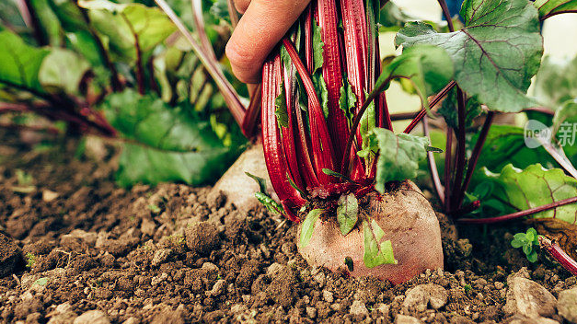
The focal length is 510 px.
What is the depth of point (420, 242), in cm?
30.8
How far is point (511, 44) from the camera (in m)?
0.29
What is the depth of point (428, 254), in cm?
31.2
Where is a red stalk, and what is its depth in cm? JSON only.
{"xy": [576, 199], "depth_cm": 34.2}
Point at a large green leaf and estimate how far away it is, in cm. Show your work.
Location: (490, 44)
Edges: (464, 4), (530, 105)
Apparent size = √((530 - 464)² + (105 - 4)²) = 121 px
Physical size ≈ 6.9 cm
Depth = focal length · physical size / apparent size = 510 · 6.9 / 121 = 29.1 cm
